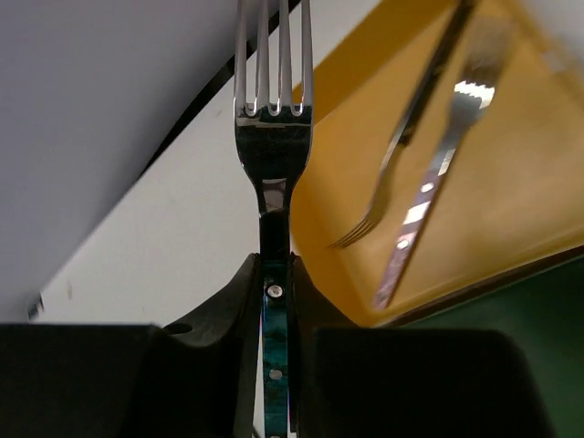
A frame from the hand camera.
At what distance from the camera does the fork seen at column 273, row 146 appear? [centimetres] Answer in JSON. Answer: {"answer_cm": 11.5}
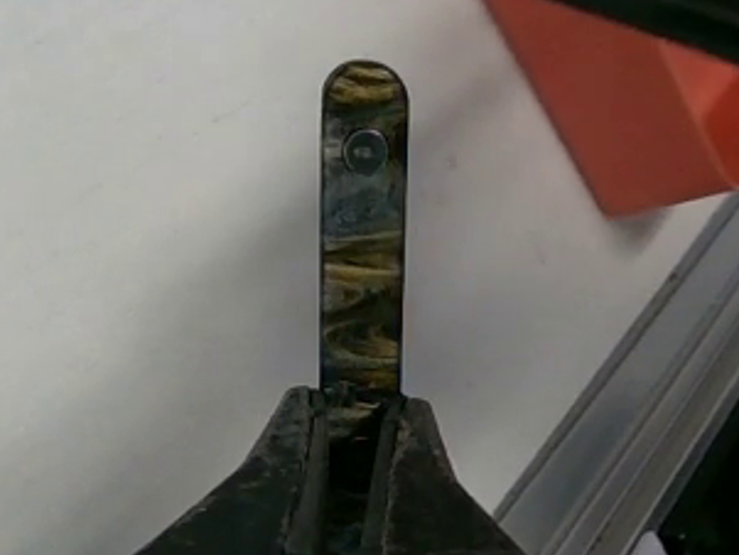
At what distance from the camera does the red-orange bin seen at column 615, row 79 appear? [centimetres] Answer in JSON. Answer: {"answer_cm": 36.5}
